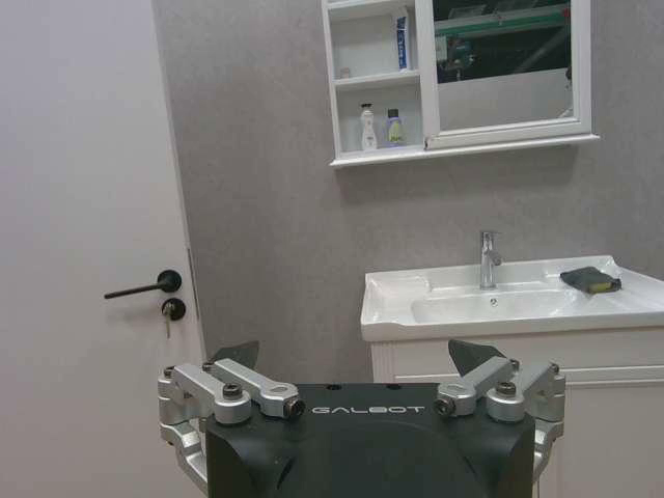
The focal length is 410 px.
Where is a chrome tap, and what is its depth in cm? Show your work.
Pixel: (490, 259)
Edge pixels: (490, 289), (491, 231)
Span in the image = sqrt((491 - 490)^2 + (289 - 231)^2) = 58 px
True span: about 18.8 cm
Distance = focal length * true span / span in the image = 410 * 18.8 / 58 = 132.9 cm
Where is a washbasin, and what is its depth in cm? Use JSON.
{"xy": [430, 303], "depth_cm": 125.9}
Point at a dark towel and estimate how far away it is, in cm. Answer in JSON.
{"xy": [586, 279], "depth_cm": 120.6}
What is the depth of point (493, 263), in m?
1.27
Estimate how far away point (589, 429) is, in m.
0.96
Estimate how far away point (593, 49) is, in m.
1.23
